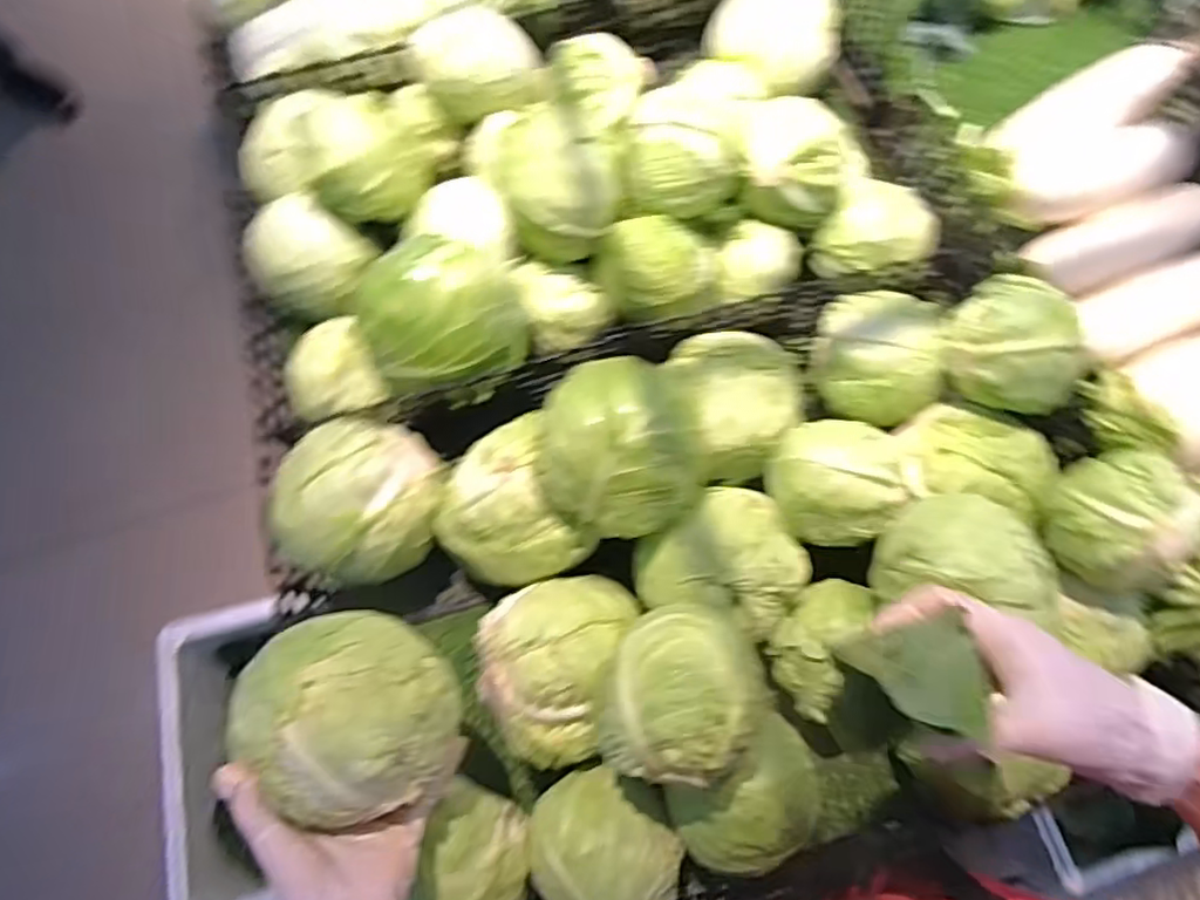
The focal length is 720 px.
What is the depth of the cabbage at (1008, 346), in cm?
61.0
